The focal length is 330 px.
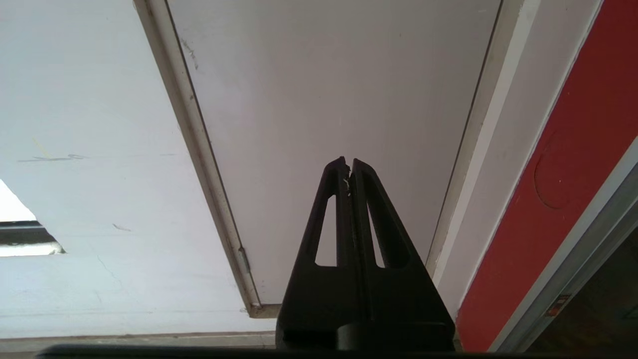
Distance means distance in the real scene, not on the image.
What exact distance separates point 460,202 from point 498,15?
38.9 centimetres

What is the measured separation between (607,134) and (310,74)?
1.472ft

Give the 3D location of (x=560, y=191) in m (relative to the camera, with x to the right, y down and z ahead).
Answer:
(0.410, 0.016, 0.548)

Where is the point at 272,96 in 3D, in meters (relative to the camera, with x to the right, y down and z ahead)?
(-0.084, -0.153, 0.583)

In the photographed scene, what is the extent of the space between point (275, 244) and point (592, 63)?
72.5 cm

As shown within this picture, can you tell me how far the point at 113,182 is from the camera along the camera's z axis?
2.213 feet

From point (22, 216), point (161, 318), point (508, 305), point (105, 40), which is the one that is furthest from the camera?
point (161, 318)

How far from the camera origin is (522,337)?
2.407 ft

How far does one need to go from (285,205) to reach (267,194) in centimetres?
5.3

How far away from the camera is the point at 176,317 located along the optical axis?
3.461ft

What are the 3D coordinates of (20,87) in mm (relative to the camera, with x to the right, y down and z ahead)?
(-500, -159, 539)

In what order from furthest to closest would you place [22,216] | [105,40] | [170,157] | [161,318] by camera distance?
[161,318]
[22,216]
[170,157]
[105,40]

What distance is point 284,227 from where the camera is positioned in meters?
0.812

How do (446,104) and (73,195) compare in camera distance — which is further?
(73,195)

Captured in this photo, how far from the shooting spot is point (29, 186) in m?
0.683

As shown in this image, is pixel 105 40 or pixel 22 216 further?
pixel 22 216

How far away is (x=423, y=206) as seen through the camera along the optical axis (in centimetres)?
76.7

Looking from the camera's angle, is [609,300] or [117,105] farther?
[609,300]

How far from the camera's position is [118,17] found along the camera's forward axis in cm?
47.0

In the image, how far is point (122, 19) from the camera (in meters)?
0.472

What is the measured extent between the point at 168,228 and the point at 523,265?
2.576ft

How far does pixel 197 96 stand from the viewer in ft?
1.900

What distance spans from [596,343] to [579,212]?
1.677ft
